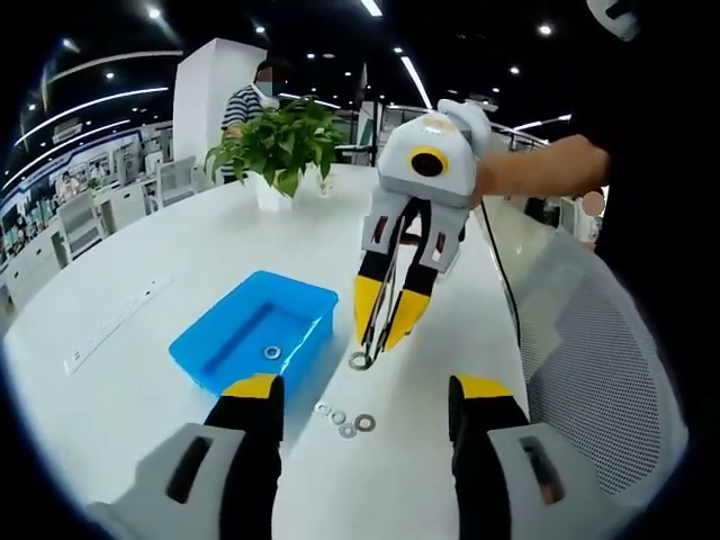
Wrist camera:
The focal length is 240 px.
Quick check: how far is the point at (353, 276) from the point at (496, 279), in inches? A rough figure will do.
11 in

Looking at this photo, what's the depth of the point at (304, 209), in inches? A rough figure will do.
27 in

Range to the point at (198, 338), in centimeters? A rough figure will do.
20 cm

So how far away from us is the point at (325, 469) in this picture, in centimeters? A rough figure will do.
14 cm

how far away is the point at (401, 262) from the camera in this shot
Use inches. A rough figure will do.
18 in

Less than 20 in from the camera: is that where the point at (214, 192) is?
no

